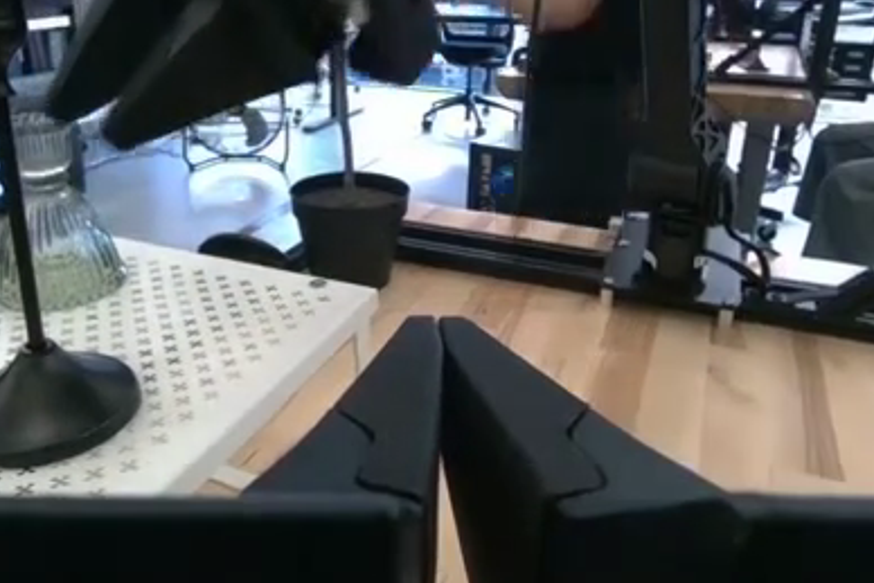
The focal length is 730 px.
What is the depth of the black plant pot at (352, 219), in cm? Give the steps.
Physical span: about 10.9 cm
Opposite edges: (293, 213), (396, 235)
Span in the image = sqrt((396 - 293)^2 + (235 - 213)^2) = 105 px
Distance from the camera = focal length * physical span / span in the image = 730 * 10.9 / 105 = 75.8 cm
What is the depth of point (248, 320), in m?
0.370
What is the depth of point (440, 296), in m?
0.779
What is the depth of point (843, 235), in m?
2.453
